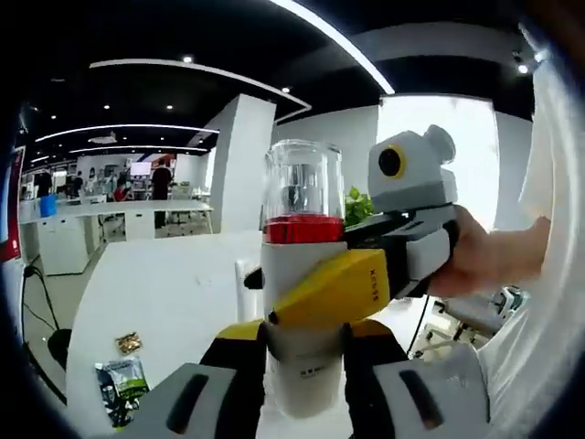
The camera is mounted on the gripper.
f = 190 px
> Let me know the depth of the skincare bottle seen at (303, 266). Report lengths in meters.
About 0.078 m from the camera.
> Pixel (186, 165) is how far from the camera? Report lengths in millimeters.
About 4858 mm.
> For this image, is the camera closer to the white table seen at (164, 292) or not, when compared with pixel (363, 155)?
yes
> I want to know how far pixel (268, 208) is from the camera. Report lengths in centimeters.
That's 8.7 cm.
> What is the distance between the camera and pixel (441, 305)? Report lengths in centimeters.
Estimated at 161.9 cm.
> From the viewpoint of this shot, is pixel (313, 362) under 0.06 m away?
no
